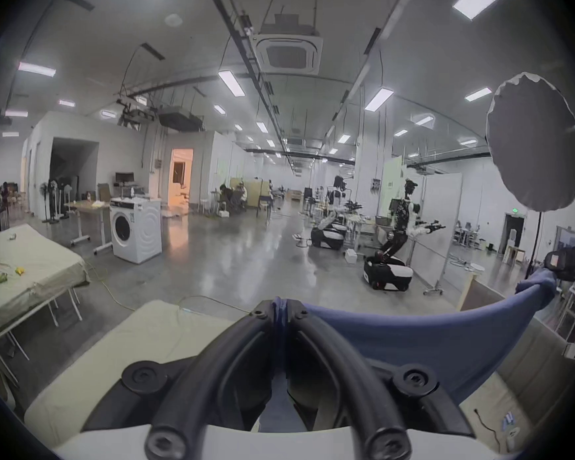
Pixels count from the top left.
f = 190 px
viewer distance to the point at (x=341, y=203)	4.35 m
distant one of the point at (x=364, y=75), the point at (x=323, y=275)	the point at (x=364, y=75)
the point at (x=333, y=200) observed depth	3.77 m
the point at (x=242, y=279) depth from viewpoint	2.29 m
the point at (x=372, y=286) depth (from camera)	2.36 m
the point at (x=442, y=185) camera depth	2.25 m
